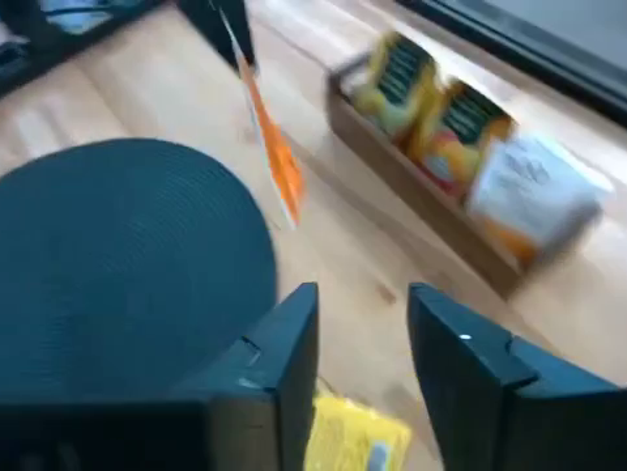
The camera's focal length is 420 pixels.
**How much distance separates the camera from point <38, 335>? In millimeters, please.**
From where the picture was taken, point <38, 335> is about 371 millimetres away.

**Judging from the image, how far is point <414, 69> from point <101, 77>? In millimeters, please.**
Going straight from point <414, 69> to point <101, 77> covers 396 millimetres.

**Guess how far point <224, 145> is from the lens. In millimeters, please.**
Measured from the camera, point <224, 145> is 449 millimetres away.

**Find the distance between point <404, 51> and the camera. In millimeters, please.**
Point <404, 51> has a depth from the camera of 366 millimetres.

**Can you measure point <404, 51> to point <224, 145>? In millimeters, please.**
The 3D distance between point <404, 51> and point <224, 145> comes to 203 millimetres.

**How far away does point <499, 145> sit from the point where this was shot? In millimeters, please.**
From the viewpoint of this photo, point <499, 145> is 313 millimetres away.

